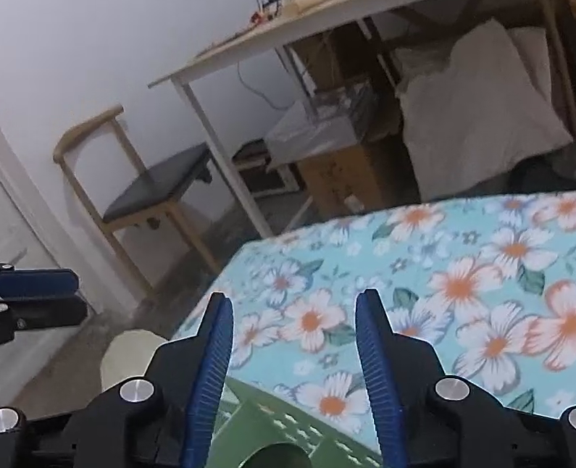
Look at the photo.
- What's the as-the-crow-flies distance from point 174,237 to point 2,214 in m?
- Approximately 0.73 metres.
- Estimate, in the real 3D scene, the distance from point 573,53 to point 109,97. I need it in m.
- That's roughly 1.75 metres.
- For this image, determine the depth of point 174,237. I need it in m.
- Looks like 1.84 metres.
- Which of the two, point 2,214 or point 398,40, is further from the camera?
- That would be point 398,40.
- how far point 493,438 from point 398,40
I need it in m.
- It's about 1.95 metres.
- what is distance of point 573,53 to the camera
I need it in m.
- Estimated at 1.23 metres.
- Between point 493,438 and point 109,97, which is at greater depth?
- Point 109,97, it's more distant.
- 0.82 metres — is point 153,281 closer than that to the camera?
- Nope
